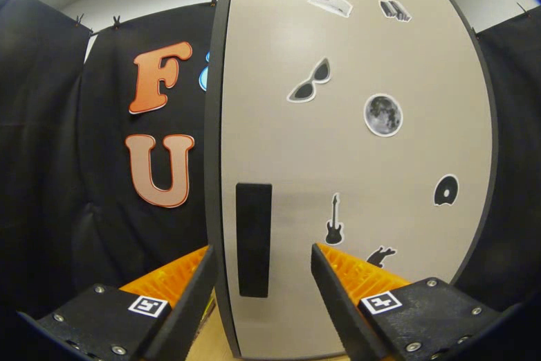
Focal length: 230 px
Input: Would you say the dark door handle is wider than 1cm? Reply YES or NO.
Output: YES
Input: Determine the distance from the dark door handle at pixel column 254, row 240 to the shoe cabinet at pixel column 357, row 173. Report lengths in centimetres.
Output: 12.4cm
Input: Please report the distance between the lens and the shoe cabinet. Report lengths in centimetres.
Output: 20.4cm
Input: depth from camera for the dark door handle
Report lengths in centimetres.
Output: 20.6cm
